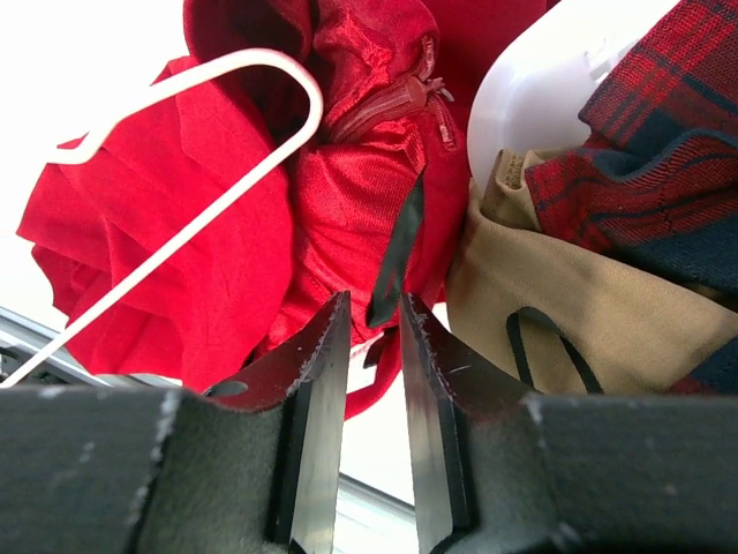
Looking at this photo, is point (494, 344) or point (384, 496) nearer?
point (494, 344)

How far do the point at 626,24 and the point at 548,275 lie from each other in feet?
0.269

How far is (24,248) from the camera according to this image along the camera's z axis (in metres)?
0.467

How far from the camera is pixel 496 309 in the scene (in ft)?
0.455

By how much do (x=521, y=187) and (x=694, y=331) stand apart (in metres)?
0.056

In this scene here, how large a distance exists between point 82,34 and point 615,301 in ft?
1.540

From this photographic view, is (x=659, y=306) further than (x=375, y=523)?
No

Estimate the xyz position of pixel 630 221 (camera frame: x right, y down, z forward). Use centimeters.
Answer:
(6.9, -1.6, 12.1)

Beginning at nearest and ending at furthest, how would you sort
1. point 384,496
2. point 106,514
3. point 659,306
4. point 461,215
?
point 106,514, point 659,306, point 461,215, point 384,496

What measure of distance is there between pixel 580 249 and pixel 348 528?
28.1 centimetres

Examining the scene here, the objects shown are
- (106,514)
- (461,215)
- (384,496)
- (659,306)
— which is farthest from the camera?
(384,496)

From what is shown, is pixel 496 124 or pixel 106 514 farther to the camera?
pixel 496 124

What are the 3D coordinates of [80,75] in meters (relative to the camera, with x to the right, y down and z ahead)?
(-0.260, -0.181, 0.394)

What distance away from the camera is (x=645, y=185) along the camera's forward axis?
114 mm

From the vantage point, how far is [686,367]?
10.8 cm

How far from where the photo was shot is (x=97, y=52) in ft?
1.250

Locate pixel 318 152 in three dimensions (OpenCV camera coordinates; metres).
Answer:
(-0.021, -0.048, 0.170)

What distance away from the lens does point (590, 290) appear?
0.120 meters

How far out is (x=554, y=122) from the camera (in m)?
0.147

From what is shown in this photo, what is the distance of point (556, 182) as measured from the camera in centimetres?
12.3

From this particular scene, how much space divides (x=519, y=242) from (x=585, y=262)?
0.019 metres

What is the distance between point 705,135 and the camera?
0.107m
